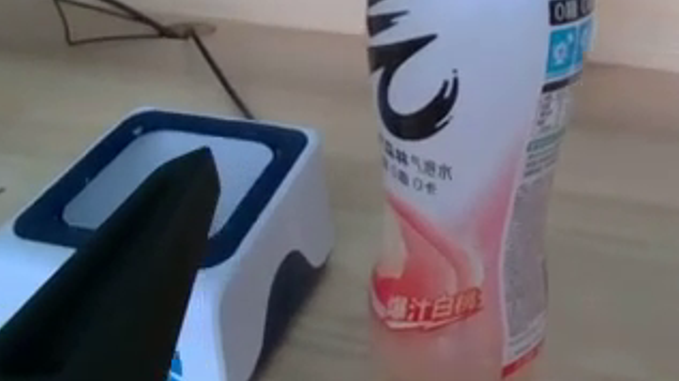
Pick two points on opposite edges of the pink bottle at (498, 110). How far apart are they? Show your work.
Actual size ≈ 5.3 cm
Endpoints: (378, 110), (566, 110)
Size in the image = 566 - 378 = 188 px
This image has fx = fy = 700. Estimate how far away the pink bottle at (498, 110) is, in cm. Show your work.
Distance = focal length * actual size / size in the image = 700 * 5.3 / 188 = 19.7 cm
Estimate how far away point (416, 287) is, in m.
0.228
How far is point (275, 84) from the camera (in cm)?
50.4
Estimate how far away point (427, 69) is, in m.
0.179
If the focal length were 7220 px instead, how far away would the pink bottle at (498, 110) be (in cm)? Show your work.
Distance = focal length * actual size / size in the image = 7220 * 5.3 / 188 = 203.5 cm
